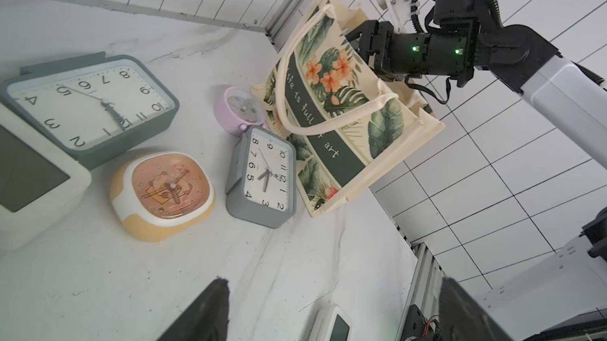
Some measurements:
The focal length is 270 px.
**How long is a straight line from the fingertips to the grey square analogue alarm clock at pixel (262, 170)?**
about 13.6 inches

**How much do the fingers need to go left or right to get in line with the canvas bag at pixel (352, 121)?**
1.4 inches to the right

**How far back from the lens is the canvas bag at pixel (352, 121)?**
about 15.3 inches

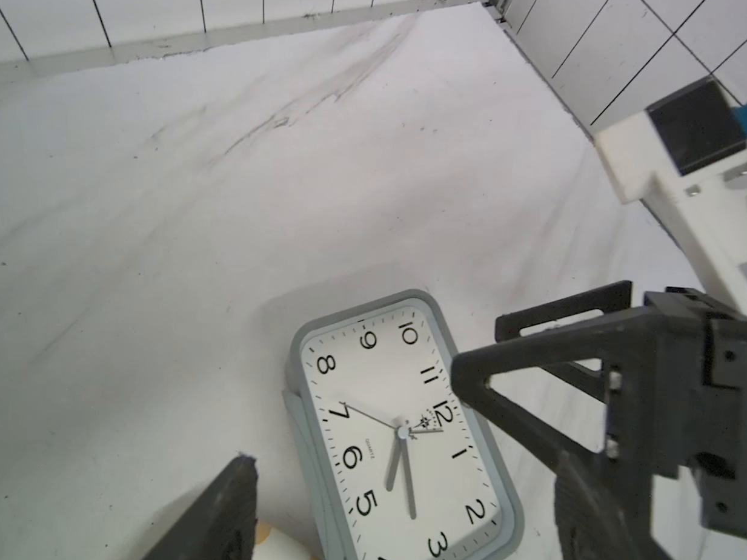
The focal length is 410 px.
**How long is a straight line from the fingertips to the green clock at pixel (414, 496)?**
about 5.3 inches

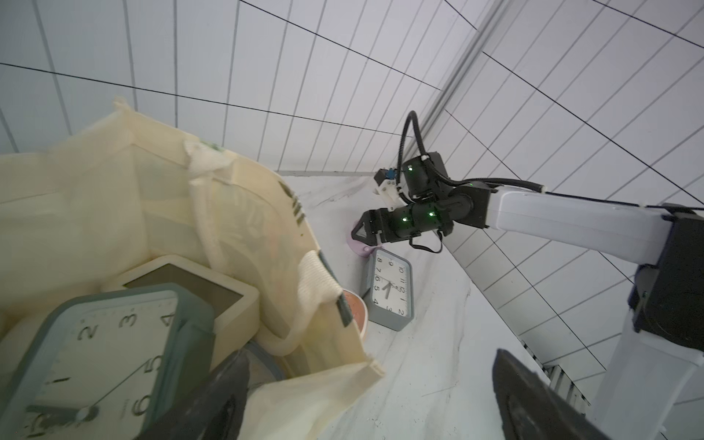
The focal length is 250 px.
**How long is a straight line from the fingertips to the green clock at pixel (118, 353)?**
about 7.3 inches

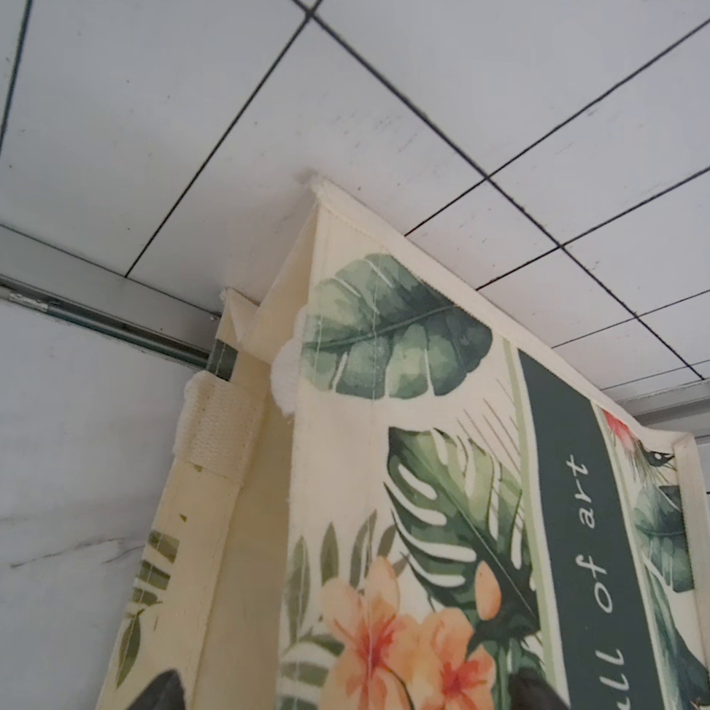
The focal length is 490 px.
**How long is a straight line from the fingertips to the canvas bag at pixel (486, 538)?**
about 3.2 inches

